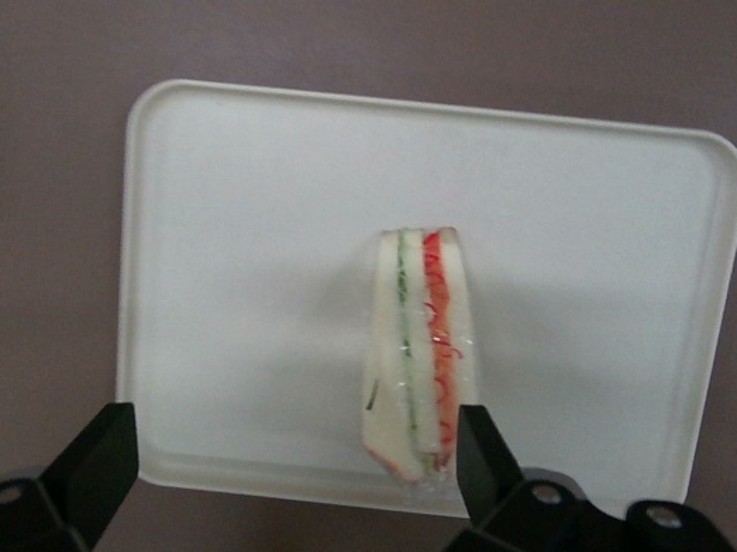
**Do you have the sandwich in sight? Reply YES or NO.**
YES

**Give the pixel coordinates of the tray. It may not be in the frame, in which case answer 'NOT_FOUND'.**
(238, 258)

